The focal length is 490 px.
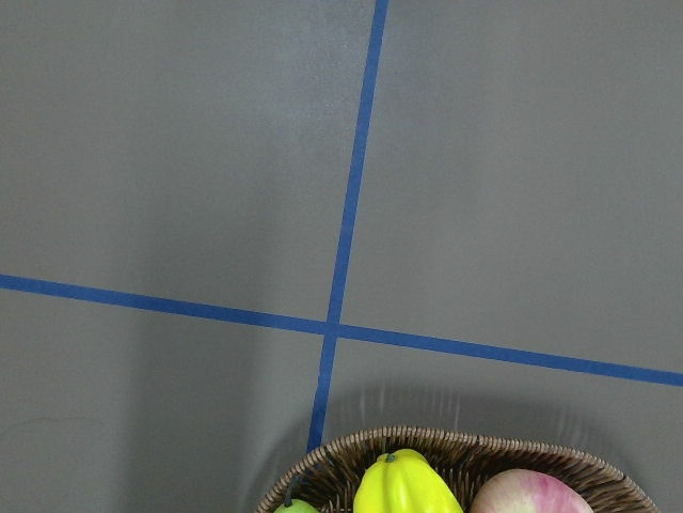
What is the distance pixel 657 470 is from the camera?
0.382 metres

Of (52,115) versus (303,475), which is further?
(52,115)

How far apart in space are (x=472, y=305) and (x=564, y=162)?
139mm

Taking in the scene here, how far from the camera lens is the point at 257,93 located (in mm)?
389

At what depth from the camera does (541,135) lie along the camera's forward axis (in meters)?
0.400

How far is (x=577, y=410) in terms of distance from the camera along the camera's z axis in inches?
15.06

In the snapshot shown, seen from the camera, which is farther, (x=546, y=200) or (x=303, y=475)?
(x=546, y=200)

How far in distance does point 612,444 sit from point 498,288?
0.149 meters

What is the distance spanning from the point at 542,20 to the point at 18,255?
17.92 inches

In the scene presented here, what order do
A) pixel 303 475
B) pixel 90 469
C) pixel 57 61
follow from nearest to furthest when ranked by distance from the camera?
pixel 303 475
pixel 90 469
pixel 57 61

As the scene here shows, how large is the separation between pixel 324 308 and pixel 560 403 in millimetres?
198

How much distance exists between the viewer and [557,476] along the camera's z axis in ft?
1.147

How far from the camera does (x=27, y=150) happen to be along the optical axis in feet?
1.228

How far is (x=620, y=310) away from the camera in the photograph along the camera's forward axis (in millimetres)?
392

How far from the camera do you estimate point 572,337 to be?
38.8cm

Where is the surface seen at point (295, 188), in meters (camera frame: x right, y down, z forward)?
(-0.036, -0.052, 0.384)

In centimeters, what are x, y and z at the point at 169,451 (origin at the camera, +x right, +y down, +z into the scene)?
(-12.7, 14.5, 36.2)

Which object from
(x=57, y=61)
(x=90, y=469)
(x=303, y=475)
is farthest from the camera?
(x=57, y=61)

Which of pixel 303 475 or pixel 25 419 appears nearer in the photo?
pixel 303 475

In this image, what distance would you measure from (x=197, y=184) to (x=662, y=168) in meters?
0.376

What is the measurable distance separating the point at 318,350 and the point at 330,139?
6.47 inches

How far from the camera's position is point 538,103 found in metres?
0.402

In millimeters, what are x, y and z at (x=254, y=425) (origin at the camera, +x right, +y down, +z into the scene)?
(-65, 128, 367)
